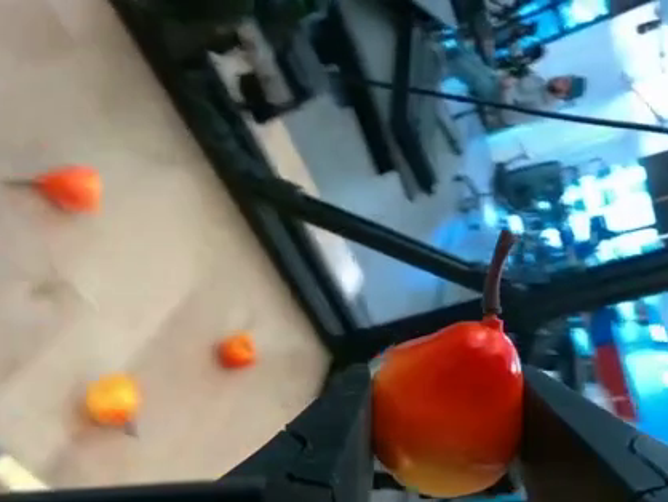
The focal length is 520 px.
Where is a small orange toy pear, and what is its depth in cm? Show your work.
Position in the image: (67, 184)
Edge pixels: (66, 167), (66, 210)
Apparent size = 210 - 167 = 43 px
Actual size ~ 2.8 cm
Depth = focal length * actual size / apparent size = 520 * 2.8 / 43 = 33.9 cm
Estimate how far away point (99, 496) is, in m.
0.036
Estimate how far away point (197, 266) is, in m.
0.427
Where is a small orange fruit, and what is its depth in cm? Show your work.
Position in the image: (114, 394)
Edge pixels: (113, 374), (113, 426)
Apparent size = 426 - 374 = 52 px
Actual size ~ 3.2 cm
Depth = focal length * actual size / apparent size = 520 * 3.2 / 52 = 32.0 cm
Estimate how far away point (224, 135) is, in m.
0.477
